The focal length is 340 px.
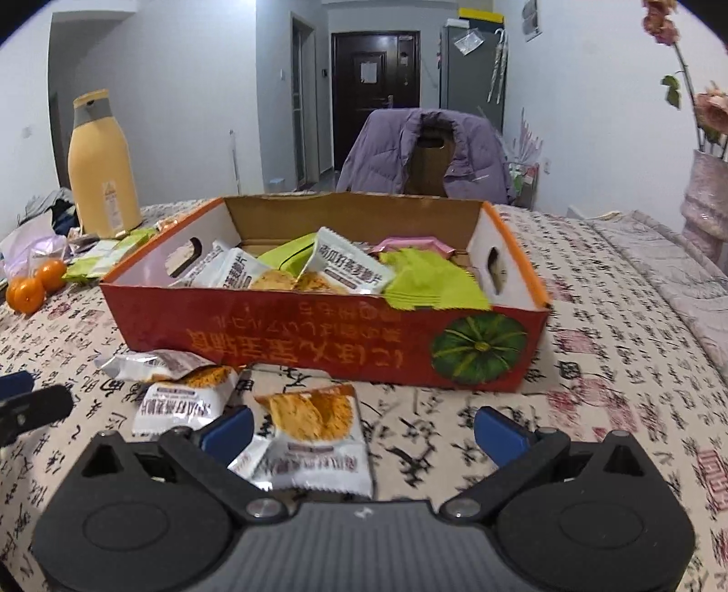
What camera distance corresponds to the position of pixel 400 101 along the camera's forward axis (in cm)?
381.4

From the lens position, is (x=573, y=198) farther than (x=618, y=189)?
Yes

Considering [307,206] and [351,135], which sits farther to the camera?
[351,135]

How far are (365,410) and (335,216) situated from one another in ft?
0.85

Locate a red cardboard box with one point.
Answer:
[319,342]

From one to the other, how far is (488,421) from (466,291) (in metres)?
0.09

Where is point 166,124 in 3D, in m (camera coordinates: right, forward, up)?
(-1.792, 2.245, 1.847)

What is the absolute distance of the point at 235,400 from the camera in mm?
214

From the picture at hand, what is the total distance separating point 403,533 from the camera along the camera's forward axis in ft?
0.16

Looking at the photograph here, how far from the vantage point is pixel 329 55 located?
3472 millimetres

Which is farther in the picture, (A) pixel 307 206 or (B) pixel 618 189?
(B) pixel 618 189

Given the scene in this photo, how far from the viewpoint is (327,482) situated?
152mm

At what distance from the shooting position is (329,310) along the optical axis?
19.1cm

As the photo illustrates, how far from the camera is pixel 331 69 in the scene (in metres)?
3.62

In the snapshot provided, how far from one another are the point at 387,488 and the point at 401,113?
119.2cm

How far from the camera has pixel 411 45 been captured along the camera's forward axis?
10.788 ft

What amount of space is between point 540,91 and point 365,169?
55.57 inches

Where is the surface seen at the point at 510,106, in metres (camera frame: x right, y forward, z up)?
(1.158, 2.090, 1.772)

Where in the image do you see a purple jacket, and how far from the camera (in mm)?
[384, 155], 1046 mm
